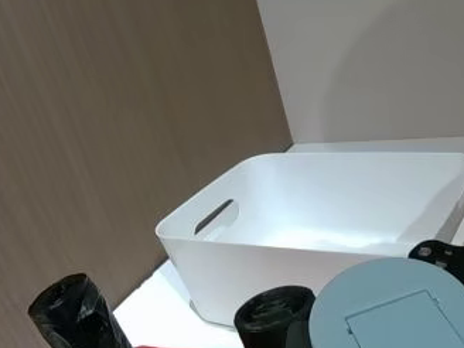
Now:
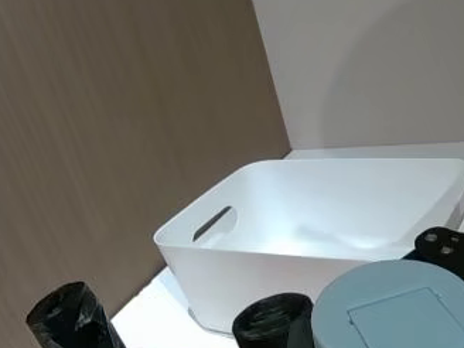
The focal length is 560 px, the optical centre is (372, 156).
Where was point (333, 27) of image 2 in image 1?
[336, 20]
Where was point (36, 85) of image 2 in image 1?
[38, 76]
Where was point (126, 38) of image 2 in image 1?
[129, 30]
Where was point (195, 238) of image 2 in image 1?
[197, 231]
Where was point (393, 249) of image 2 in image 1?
[396, 243]
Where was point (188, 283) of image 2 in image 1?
[190, 276]
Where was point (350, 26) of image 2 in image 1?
[353, 19]
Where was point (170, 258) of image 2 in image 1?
[172, 250]
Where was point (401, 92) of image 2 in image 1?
[403, 86]
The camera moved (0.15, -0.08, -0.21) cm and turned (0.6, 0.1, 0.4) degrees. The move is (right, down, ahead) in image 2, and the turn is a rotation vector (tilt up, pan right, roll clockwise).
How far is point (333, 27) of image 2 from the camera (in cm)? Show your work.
In image 1: (336, 20)
Lens distortion: small
With the camera's turn undone = (336, 20) rotated by (-0.6, -0.1, -0.4) degrees = (334, 26)
Shift in x = 334 - 333 = 1 px, too small to triangulate
Depth ≈ 90.7 cm
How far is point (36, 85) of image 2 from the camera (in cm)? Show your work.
In image 1: (38, 76)
Lens distortion: small
With the camera's turn undone = (38, 76) rotated by (-0.6, -0.1, -0.4) degrees = (37, 84)
Shift in x = 37 - 36 = 1 px, too small to triangulate
Depth ≈ 57.1 cm
